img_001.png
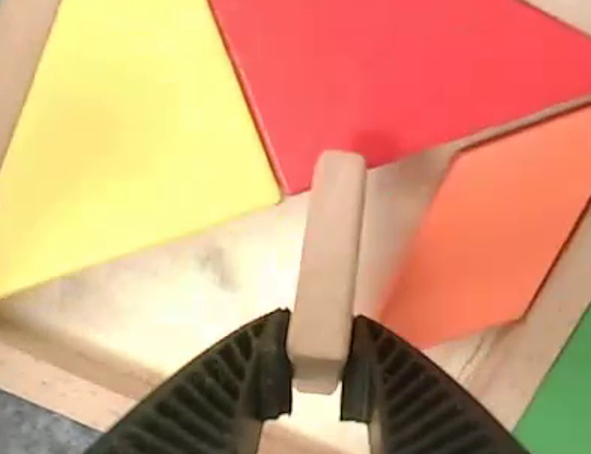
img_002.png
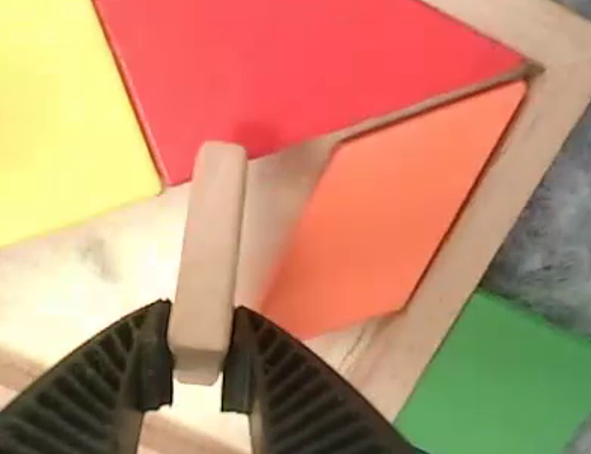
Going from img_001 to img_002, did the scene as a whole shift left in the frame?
yes
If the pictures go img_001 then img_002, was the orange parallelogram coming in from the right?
yes
